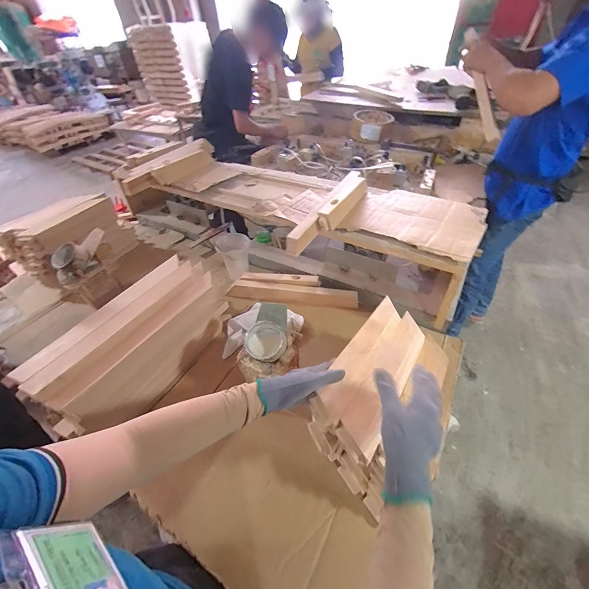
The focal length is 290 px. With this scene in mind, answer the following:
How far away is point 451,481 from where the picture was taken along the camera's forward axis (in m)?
1.22

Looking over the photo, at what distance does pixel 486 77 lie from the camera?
1047 millimetres

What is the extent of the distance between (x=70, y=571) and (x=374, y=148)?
6.068 ft

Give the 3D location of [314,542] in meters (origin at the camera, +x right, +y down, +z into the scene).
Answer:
(0.036, 0.453, 0.531)

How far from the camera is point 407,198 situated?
92.6 cm

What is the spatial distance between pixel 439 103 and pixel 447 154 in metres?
0.48

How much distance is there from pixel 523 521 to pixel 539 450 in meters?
0.32

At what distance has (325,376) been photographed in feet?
1.57

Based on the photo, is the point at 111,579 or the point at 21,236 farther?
the point at 21,236

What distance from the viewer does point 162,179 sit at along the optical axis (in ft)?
3.70

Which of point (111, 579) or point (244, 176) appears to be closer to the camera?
point (111, 579)

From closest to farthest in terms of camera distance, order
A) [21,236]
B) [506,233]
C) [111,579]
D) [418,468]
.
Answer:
[111,579] → [418,468] → [21,236] → [506,233]

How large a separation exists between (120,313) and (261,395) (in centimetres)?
47.9

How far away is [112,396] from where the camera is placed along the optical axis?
0.66 meters

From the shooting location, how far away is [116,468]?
33.9 cm

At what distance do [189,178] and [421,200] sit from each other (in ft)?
2.89

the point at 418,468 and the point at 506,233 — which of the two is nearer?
the point at 418,468

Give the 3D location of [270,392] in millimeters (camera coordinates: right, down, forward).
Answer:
(-37, 154, 455)

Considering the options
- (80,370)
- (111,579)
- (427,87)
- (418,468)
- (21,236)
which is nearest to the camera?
(111,579)

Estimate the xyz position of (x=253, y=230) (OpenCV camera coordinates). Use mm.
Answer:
(-356, -561, 2535)

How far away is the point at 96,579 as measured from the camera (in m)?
0.23

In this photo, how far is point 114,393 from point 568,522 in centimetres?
167.1

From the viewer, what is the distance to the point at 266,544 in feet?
1.76
